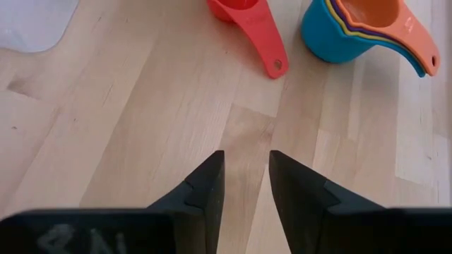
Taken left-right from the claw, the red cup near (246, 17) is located 1.1 centimeters to the right.
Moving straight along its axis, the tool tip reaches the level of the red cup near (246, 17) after 15.3 centimeters.
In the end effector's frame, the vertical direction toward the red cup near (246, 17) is up.
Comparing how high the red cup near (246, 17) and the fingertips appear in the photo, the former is higher.
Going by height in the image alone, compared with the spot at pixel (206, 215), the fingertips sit higher.
